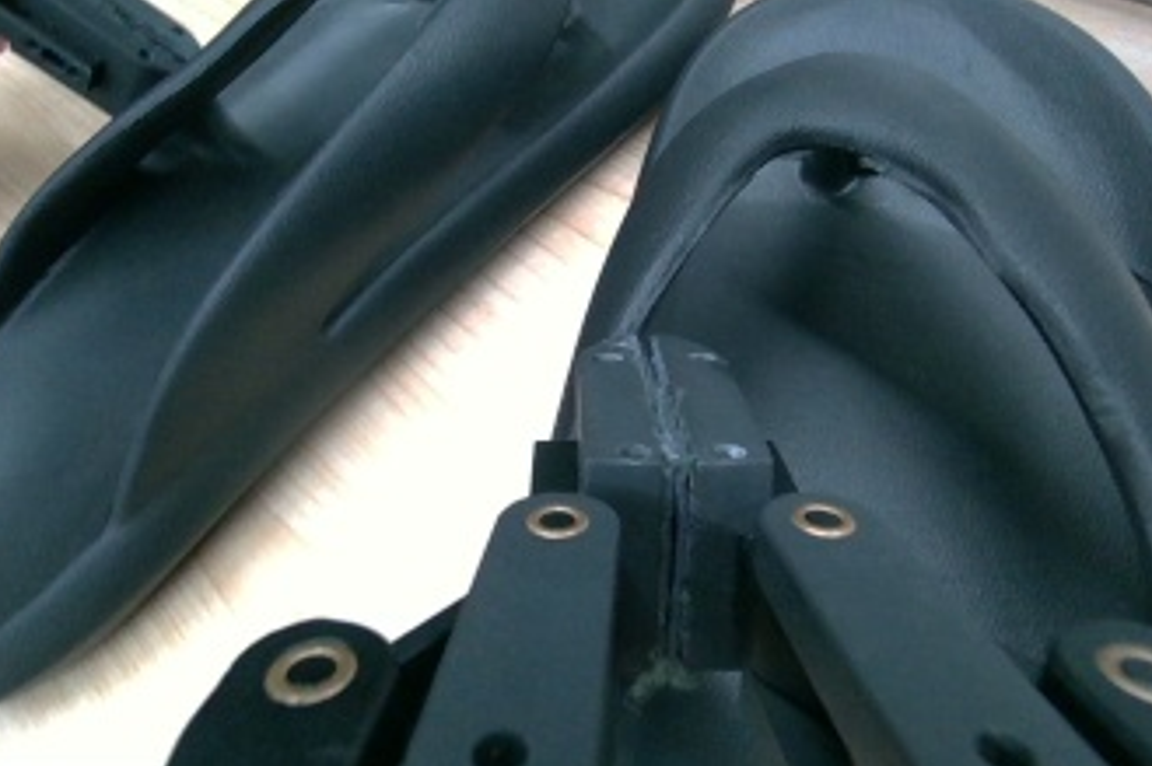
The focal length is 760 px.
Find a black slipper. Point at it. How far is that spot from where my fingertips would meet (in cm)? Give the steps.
Where the fingertips would meet: at (643, 403), depth ≈ 11.2 cm
Black slipper: at (5, 505), depth ≈ 18.3 cm
Forward = object depth - fingertip depth = 18.3 - 11.2 = 7.1 cm
Right of the fingertips ≈ -14.9 cm
Down from the fingertips ≈ 2.9 cm
Total distance = √(forward² + right² + down²) = √(7.1² + (-14.9)² + 2.9²) = 16.8 cm
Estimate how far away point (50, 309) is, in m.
0.207
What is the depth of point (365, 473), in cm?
18.2
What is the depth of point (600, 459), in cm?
8.0
